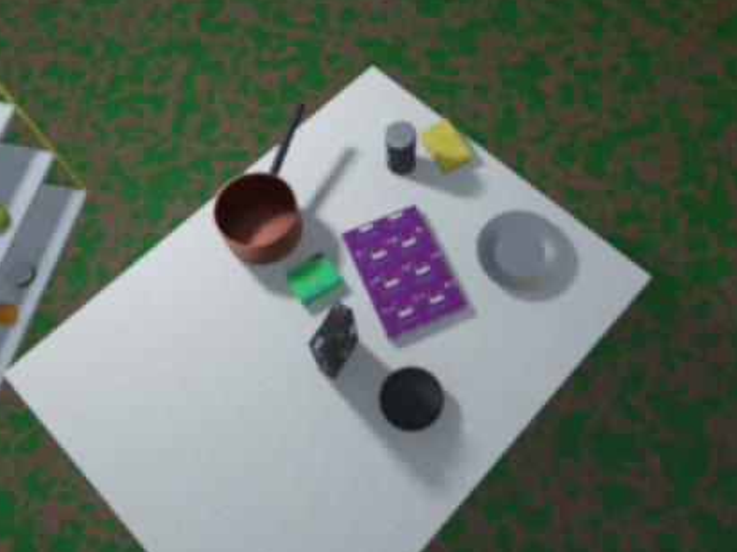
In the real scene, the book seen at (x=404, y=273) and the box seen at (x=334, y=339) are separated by 0.9 feet, point to point.
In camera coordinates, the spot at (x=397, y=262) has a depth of 4.7 feet.
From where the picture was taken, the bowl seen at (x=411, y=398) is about 4.4 feet away.
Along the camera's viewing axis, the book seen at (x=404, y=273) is 4.7 feet out.
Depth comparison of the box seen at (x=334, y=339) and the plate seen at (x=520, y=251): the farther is the plate.
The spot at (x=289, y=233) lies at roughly 4.6 feet from the camera.
